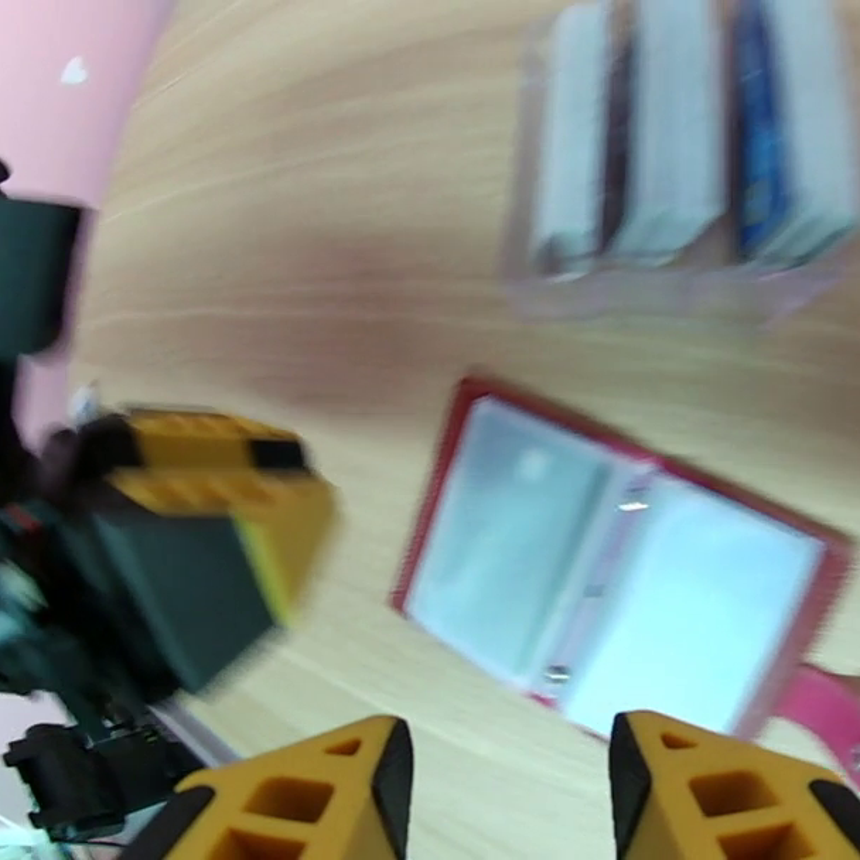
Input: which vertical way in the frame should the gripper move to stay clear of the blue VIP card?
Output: down
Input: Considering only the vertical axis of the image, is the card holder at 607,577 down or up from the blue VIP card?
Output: down
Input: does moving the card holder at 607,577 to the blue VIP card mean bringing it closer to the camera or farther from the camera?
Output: closer
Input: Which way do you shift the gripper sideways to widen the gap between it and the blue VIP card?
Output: left
